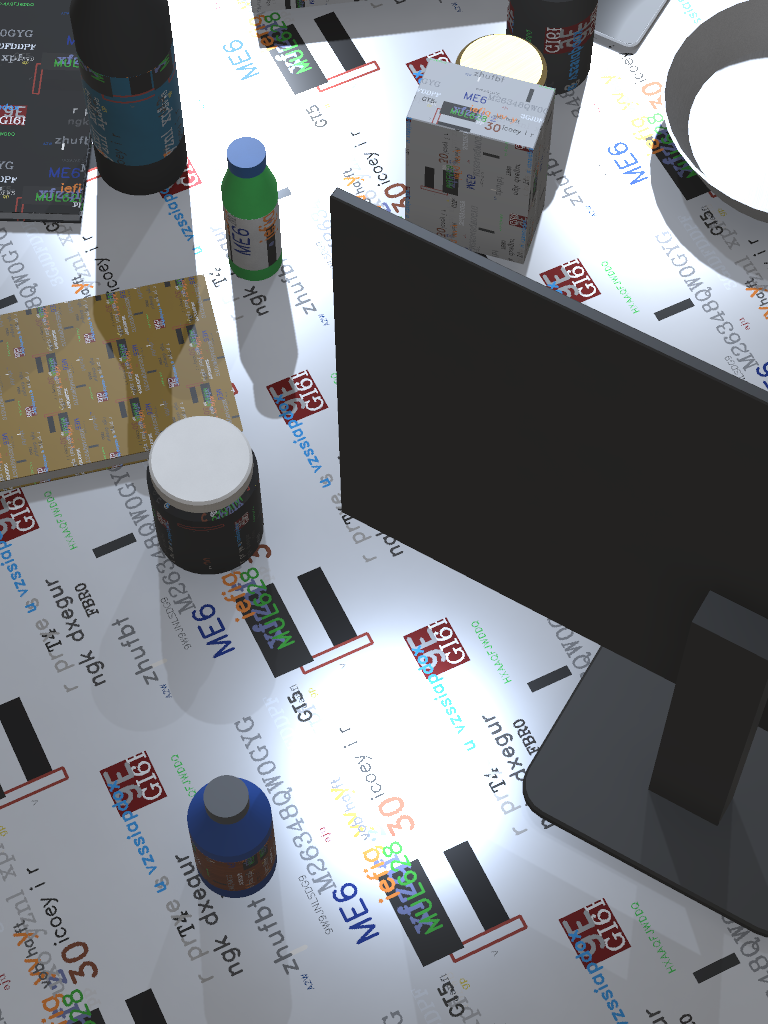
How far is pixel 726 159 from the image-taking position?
1914 mm

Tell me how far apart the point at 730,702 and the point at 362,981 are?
0.332 meters

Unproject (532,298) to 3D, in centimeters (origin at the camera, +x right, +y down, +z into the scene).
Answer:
(8.1, -11.7, 125.8)

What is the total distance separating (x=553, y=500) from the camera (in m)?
1.428

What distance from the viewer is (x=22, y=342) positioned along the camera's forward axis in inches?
71.42

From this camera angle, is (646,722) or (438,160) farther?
(438,160)

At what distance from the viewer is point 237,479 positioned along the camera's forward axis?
1.645 meters

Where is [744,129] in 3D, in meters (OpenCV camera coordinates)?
(0.303, -0.322, 1.930)

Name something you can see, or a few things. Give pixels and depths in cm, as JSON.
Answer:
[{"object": "box", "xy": [478, 158], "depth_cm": 176.6}]

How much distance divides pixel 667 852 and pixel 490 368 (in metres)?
0.443

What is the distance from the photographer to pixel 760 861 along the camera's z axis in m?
1.608

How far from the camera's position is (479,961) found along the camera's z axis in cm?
158.4

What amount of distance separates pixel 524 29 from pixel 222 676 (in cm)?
60.2

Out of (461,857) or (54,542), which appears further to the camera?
(54,542)

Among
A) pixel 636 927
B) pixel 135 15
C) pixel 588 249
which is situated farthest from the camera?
pixel 588 249

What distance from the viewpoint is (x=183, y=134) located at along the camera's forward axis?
1888 millimetres

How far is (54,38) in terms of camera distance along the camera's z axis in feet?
6.455

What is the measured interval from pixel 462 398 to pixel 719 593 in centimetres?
19.9
